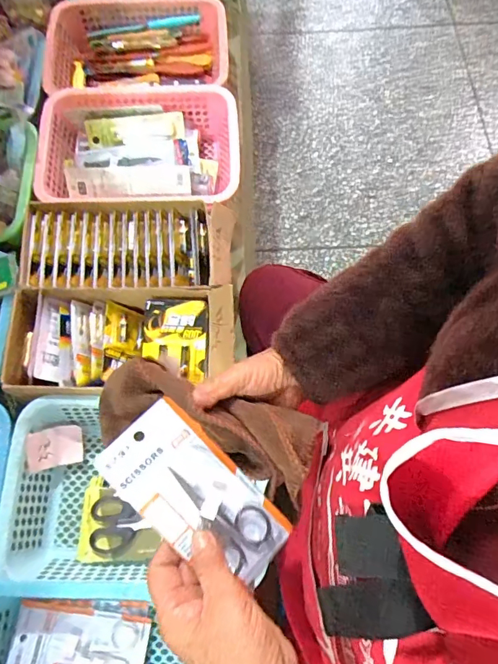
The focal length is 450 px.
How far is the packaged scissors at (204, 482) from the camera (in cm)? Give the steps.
Edge pixels: (127, 429), (267, 569)
True size across the view ≈ 15.3 cm
Apparent size = sqrt((267 - 127)^2 + (569 - 429)^2) = 198 px
Distance = focal length * true size / apparent size = 450 * 15.3 / 198 = 34.8 cm
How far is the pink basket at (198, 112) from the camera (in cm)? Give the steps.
Edge pixels: (37, 144), (240, 144)
True size across the view ≈ 33.1 cm
Apparent size = 240 - 37 = 203 px
Distance = focal length * true size / apparent size = 450 * 33.1 / 203 = 73.4 cm
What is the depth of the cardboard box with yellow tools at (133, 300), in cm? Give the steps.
Edge pixels: (5, 344), (235, 340)
True size across the view ≈ 30.5 cm
Apparent size = sqrt((235 - 5)^2 + (344 - 340)^2) = 230 px
Distance = focal length * true size / apparent size = 450 * 30.5 / 230 = 59.7 cm
